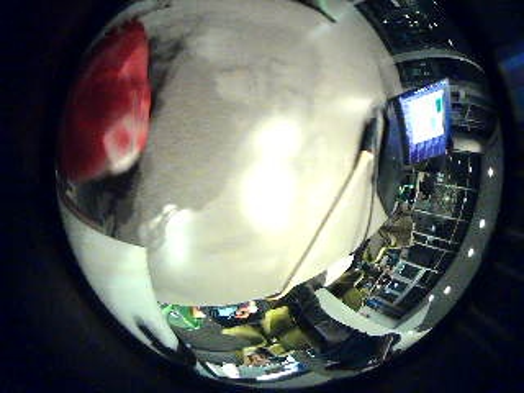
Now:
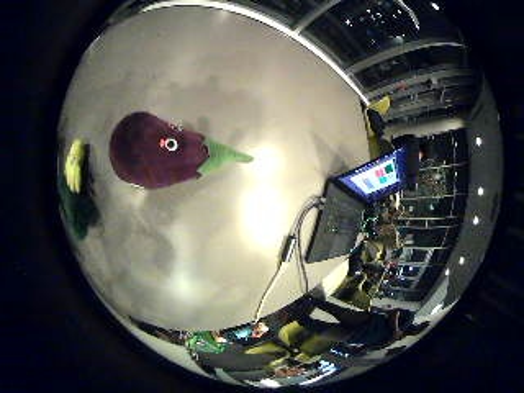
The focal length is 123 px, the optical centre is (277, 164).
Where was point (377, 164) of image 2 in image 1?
[429, 93]
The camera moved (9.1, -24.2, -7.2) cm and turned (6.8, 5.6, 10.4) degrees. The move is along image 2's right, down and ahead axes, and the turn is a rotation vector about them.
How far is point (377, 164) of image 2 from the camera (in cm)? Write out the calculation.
Same point in image 1: (429, 93)
Lens distortion: too large to triangulate
Depth ~ 26.5 cm
